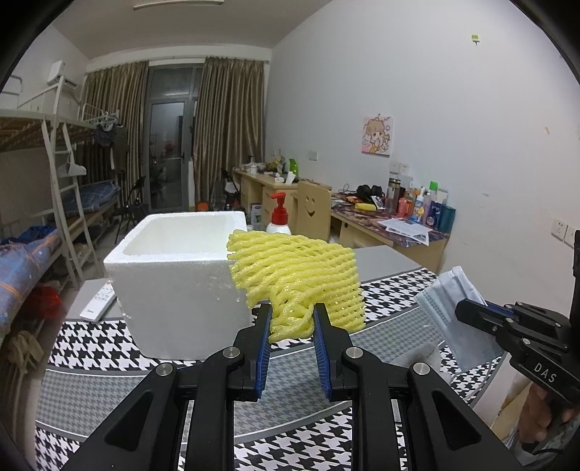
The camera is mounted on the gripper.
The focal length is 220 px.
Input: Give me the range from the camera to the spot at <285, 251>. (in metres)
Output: 0.13
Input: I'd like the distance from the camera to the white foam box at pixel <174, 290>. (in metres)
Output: 0.21
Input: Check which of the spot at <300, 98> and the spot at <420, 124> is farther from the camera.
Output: spot at <300, 98>
